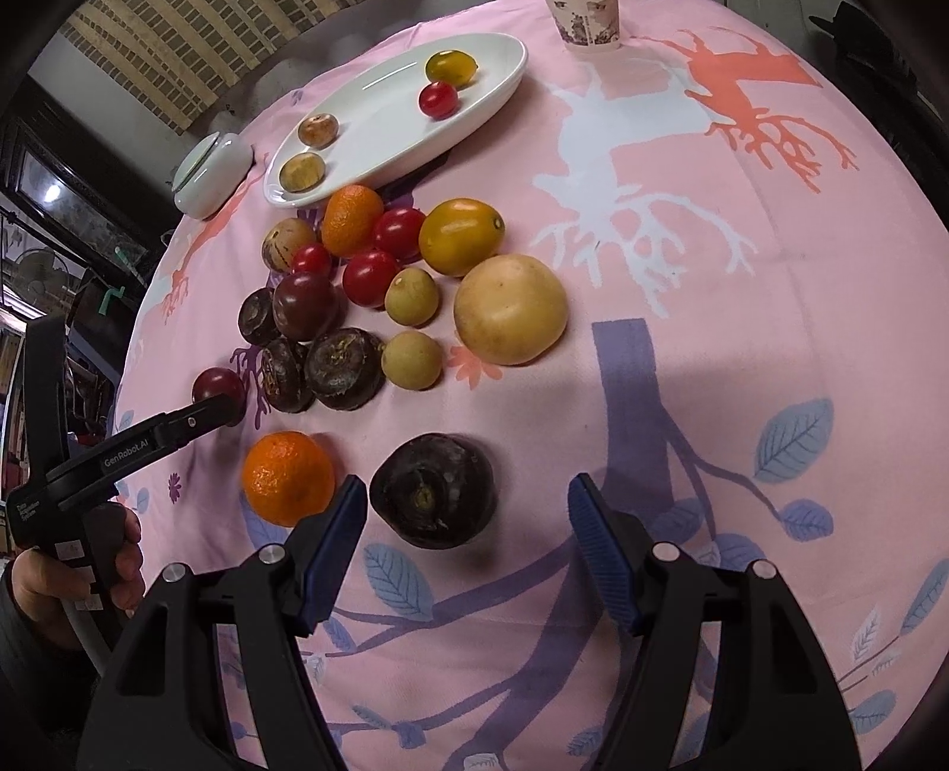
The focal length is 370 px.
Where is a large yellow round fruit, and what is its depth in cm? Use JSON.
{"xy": [512, 300], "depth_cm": 13.0}
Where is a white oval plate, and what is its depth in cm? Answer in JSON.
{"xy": [387, 137], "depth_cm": 24.4}
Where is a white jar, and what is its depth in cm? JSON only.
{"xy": [219, 162], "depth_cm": 33.0}
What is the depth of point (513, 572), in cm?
13.0
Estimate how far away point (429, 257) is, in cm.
16.2
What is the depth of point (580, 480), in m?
0.106
